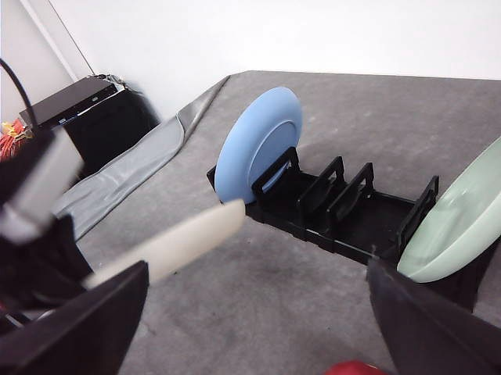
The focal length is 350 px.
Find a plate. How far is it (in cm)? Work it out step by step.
Pixel: (267, 129)
Endpoints: (218, 195), (295, 95)
Size in the image = √((295 - 218)² + (195 - 95)²) = 126 px
Real size ≈ 18.3 cm
Distance = focal length · real size / size in the image = 350 · 18.3 / 126 = 50.8 cm
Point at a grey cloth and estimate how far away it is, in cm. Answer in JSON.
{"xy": [268, 304], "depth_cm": 45.1}
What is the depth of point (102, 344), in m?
0.09
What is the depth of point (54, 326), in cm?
8.1
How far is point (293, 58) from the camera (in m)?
0.96
